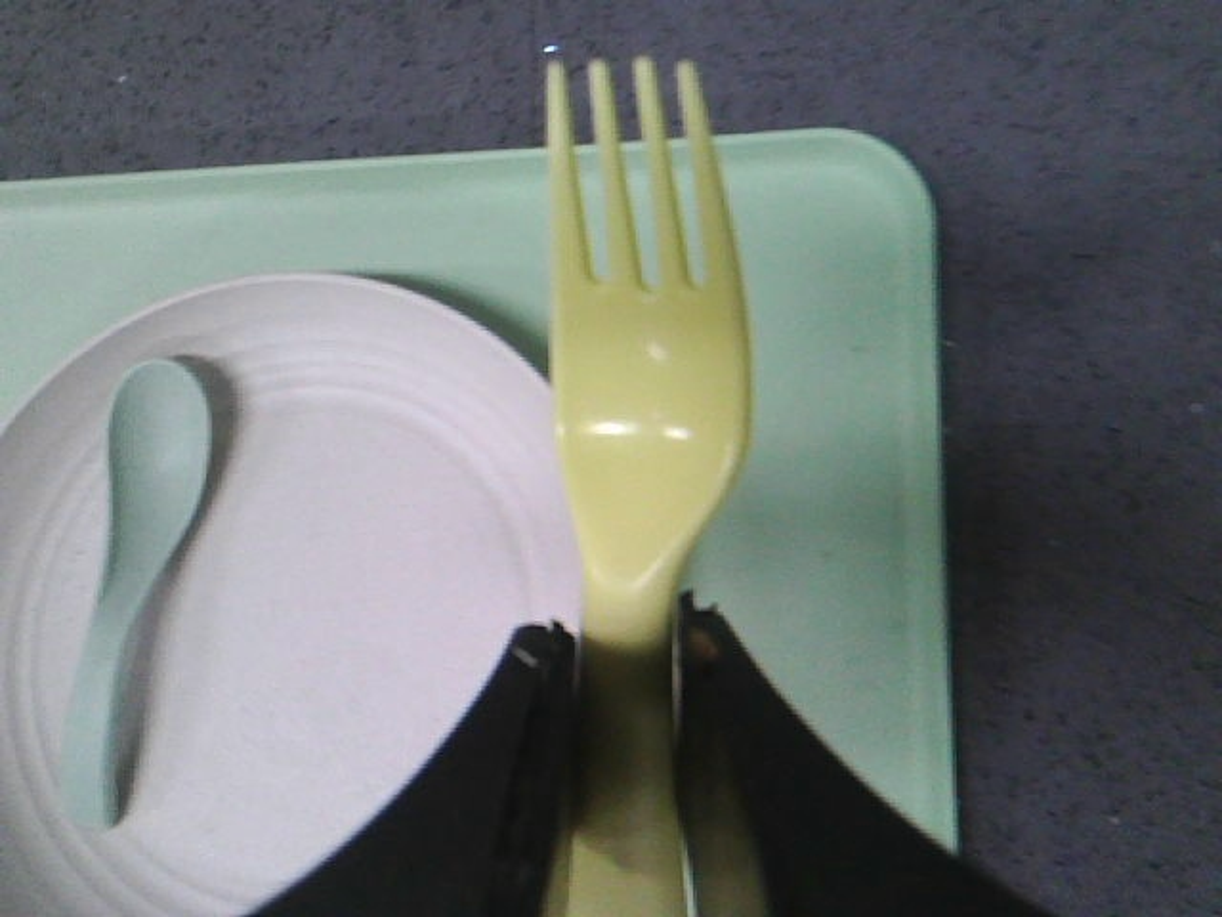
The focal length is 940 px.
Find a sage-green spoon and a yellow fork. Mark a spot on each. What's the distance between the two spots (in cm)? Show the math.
Sage-green spoon: pixel (159, 457), depth ≈ 32.1 cm
Yellow fork: pixel (652, 362), depth ≈ 11.4 cm
Difference in the image plane ≈ 15.8 cm
Depth difference = 32.1 - 11.4 = 20.7 cm
Straight-line distance = √(difference in the image plane² + depth difference²) = √(15.8² + 20.7²) = 26.0 cm
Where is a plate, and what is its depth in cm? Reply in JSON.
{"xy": [384, 530], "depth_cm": 31.0}
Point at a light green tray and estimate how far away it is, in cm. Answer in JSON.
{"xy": [821, 558], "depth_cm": 29.2}
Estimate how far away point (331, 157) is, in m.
0.332
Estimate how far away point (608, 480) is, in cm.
11.3
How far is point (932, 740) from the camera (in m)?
0.276
